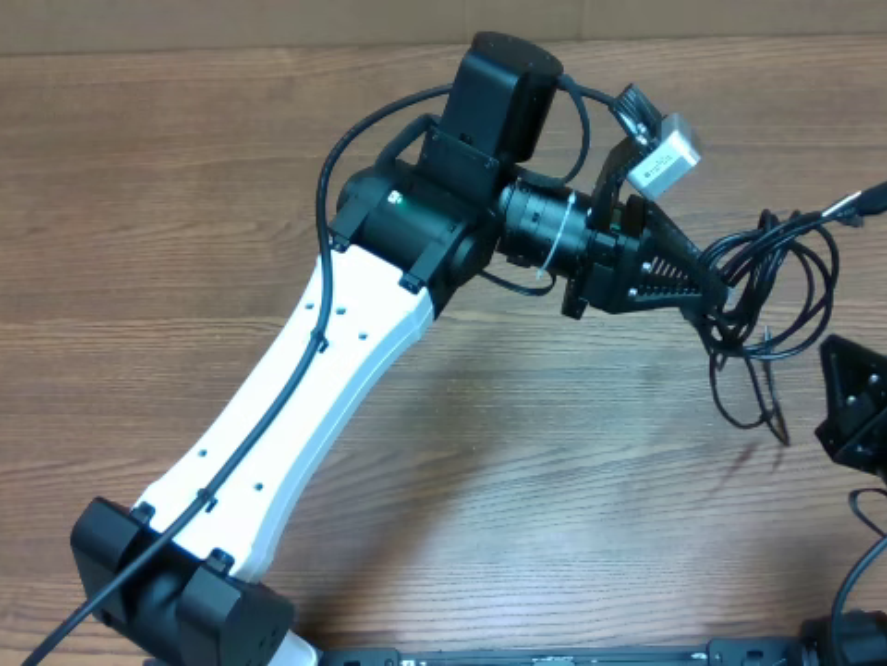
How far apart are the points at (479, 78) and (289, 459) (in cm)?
23.3
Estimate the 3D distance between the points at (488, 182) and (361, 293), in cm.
10.7
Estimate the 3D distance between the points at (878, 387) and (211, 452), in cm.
39.1
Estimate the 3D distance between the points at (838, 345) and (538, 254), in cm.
23.8
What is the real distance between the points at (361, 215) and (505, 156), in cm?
10.1
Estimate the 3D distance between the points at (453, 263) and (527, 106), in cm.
10.6
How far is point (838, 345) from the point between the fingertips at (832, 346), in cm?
1.1
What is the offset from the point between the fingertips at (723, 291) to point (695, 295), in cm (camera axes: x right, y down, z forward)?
-1.9, 0.3, -0.4
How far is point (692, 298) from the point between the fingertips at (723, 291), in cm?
2.2
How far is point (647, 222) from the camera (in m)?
0.529
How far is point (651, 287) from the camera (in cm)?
57.5
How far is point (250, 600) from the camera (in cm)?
40.6
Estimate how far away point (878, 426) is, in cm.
52.9
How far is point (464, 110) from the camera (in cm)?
48.8
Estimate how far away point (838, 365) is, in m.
0.609
